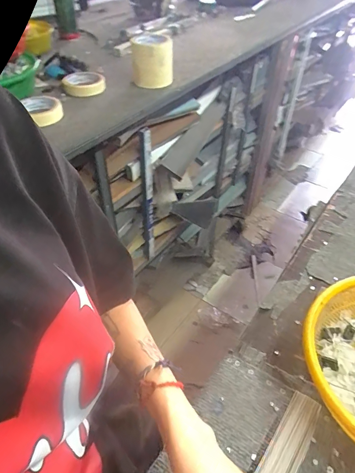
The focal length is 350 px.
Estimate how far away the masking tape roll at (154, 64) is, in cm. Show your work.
Opposite edges: (151, 33), (151, 89)
True size ≈ 12.6 cm
Size in the image = 89 − 33 = 56 px
Depth = focal length × true size ÷ size in the image = 350 × 12.6 ÷ 56 = 78.8 cm
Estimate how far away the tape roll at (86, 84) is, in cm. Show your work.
Opposite edges: (62, 85), (105, 82)
True size ≈ 10.1 cm
Size in the image = √((105 − 62)² + (85 − 82)²) = 43 px
Depth = focal length × true size ÷ size in the image = 350 × 10.1 ÷ 43 = 82.2 cm
